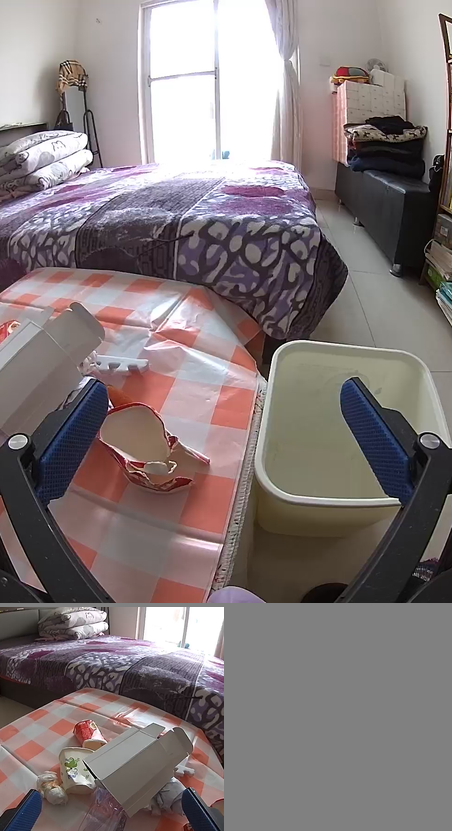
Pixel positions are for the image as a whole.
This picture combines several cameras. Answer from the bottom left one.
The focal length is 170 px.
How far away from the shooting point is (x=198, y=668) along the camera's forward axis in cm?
81.8

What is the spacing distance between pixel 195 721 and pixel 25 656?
3.309ft

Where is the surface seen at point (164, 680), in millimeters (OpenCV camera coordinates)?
(182, -138, 585)

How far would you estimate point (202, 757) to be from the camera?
37.9 cm

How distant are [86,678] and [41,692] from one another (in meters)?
0.35

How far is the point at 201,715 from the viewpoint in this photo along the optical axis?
1.711 ft

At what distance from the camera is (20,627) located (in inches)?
59.11

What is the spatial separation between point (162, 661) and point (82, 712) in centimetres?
50.6

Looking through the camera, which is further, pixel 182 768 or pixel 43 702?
pixel 43 702

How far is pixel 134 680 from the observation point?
0.62 m

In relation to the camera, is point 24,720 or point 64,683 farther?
point 64,683

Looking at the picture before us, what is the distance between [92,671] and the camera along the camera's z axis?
70.1cm

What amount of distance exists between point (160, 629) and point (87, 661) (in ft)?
7.18

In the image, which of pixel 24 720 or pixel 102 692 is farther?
pixel 102 692

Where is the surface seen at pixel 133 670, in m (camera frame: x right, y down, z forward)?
(0.079, -0.185, 0.644)

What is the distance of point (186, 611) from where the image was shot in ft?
6.64

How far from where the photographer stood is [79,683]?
73.9cm
